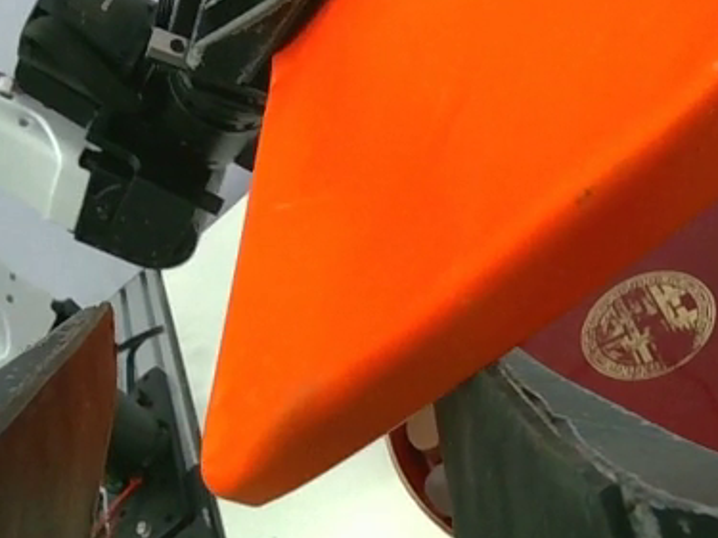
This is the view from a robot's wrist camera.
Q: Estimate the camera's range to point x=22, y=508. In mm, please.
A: 91
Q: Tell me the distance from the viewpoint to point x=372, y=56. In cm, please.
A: 17.5
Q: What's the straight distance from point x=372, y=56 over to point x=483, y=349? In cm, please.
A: 8.5
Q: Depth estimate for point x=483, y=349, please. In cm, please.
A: 11.2
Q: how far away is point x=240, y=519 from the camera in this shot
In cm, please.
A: 54.5
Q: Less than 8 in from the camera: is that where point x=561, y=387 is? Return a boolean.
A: true
